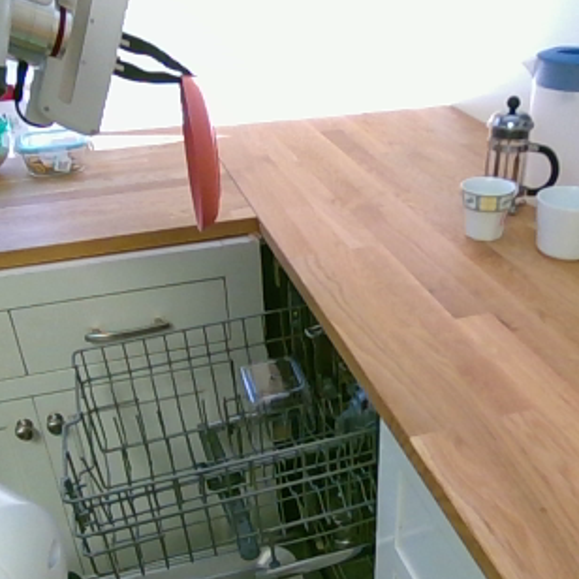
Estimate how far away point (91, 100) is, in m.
0.84
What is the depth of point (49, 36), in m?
0.77
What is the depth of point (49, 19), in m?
0.76
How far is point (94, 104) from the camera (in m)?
0.84
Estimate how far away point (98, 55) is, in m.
0.82
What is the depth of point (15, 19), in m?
0.74
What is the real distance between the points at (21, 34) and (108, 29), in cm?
10.0
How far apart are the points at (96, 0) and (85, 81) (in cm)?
8.6
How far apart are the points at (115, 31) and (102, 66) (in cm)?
4.2
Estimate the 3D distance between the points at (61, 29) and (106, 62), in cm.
6.1
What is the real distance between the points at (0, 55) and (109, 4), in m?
0.19
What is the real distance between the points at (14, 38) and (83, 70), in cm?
8.4
